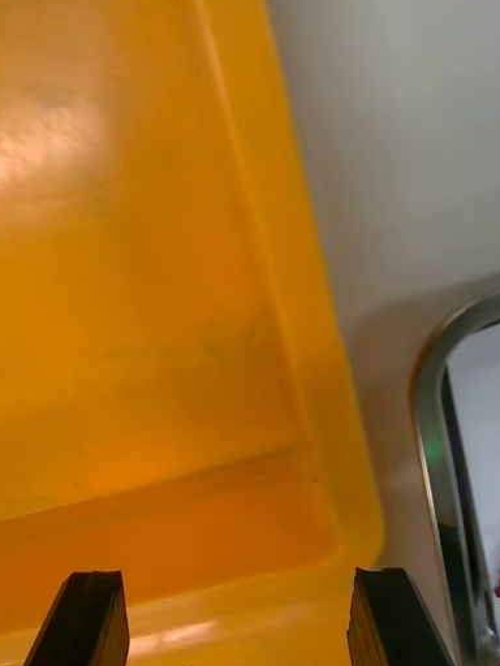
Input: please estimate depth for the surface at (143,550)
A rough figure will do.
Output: Roughly 21 cm from the viewpoint.
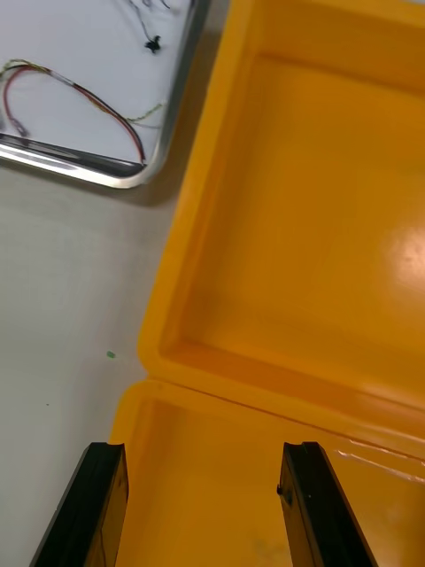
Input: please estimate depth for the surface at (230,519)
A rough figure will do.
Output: Roughly 33 cm from the viewpoint.
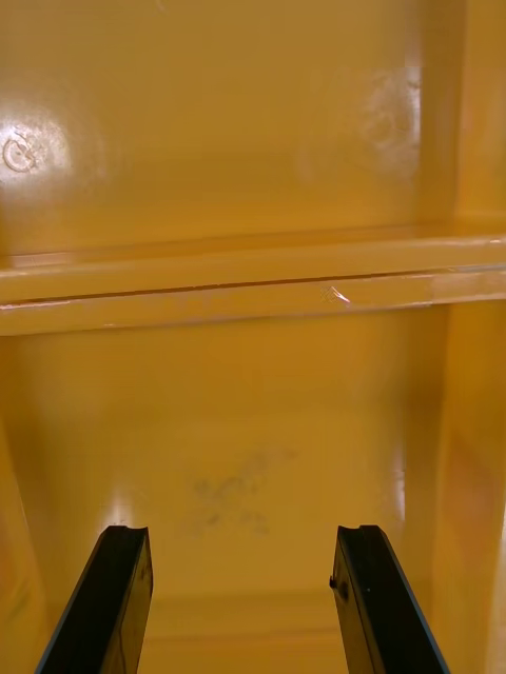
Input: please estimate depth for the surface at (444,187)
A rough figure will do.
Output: Roughly 24 cm from the viewpoint.
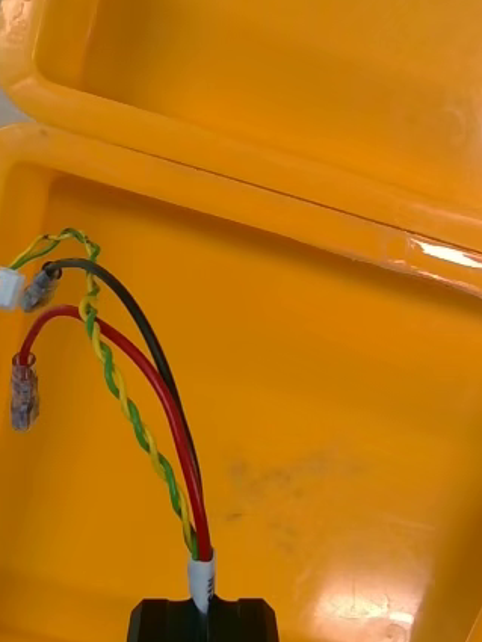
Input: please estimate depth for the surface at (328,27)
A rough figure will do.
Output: Roughly 28 cm from the viewpoint.
